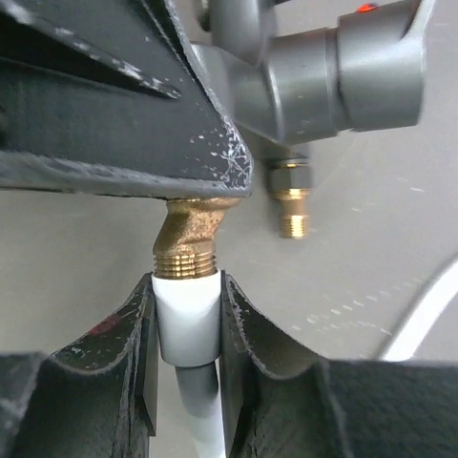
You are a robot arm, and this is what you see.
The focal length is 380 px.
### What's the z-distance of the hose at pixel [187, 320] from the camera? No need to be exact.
About 10 cm.

